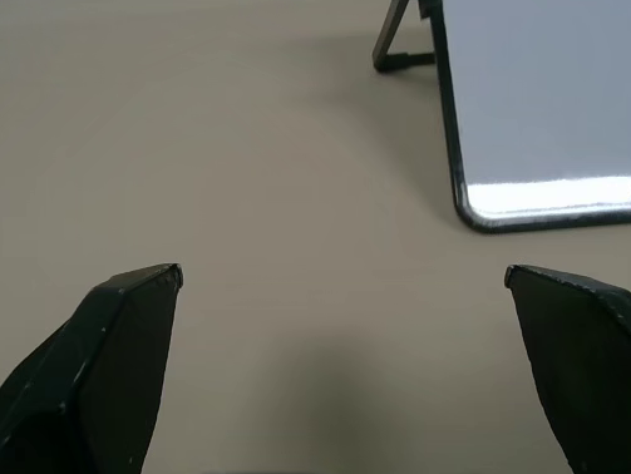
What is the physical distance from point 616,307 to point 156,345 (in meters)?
0.072

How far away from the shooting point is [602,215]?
7.56 inches

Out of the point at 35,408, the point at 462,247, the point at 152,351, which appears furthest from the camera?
the point at 462,247

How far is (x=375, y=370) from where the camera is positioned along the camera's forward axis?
0.448ft

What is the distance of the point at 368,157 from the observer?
0.232 meters

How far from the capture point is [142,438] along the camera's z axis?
0.251 feet

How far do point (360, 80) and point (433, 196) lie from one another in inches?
3.96

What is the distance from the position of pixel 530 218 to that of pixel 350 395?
0.108 metres

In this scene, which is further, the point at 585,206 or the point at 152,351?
the point at 585,206

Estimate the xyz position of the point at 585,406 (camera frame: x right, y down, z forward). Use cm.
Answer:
(4.2, 2.6, 7.6)

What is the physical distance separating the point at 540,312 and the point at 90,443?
7.7 centimetres

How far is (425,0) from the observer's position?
8.47 inches

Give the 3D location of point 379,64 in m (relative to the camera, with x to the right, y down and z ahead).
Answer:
(0.035, -0.096, 0.276)

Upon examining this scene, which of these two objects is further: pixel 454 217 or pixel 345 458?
pixel 454 217

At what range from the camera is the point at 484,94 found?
0.205m

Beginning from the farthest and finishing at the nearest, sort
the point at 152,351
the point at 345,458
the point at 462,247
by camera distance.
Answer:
1. the point at 462,247
2. the point at 345,458
3. the point at 152,351

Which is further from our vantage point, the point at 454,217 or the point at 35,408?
the point at 454,217

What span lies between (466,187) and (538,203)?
0.094 feet

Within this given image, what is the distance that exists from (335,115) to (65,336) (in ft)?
0.688

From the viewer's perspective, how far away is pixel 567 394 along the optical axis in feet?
0.267

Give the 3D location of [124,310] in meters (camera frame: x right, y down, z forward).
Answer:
(-0.028, 0.011, 0.072)

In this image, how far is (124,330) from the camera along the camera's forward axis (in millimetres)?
71

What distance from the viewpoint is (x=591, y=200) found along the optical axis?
193 mm
